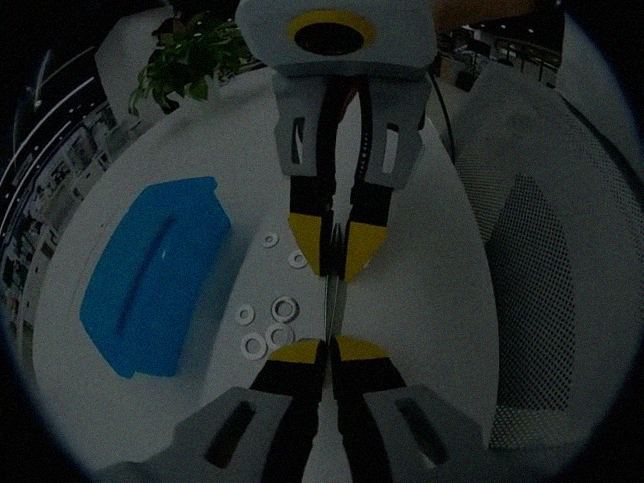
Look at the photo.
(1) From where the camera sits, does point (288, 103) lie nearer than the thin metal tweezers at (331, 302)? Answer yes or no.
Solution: yes
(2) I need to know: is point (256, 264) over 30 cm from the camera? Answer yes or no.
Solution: no
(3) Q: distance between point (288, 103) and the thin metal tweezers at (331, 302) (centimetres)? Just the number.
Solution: 12.4
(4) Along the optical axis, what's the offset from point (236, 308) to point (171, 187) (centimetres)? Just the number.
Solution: 2.4
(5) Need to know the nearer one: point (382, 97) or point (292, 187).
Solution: point (382, 97)
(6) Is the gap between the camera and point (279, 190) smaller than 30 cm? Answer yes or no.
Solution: yes
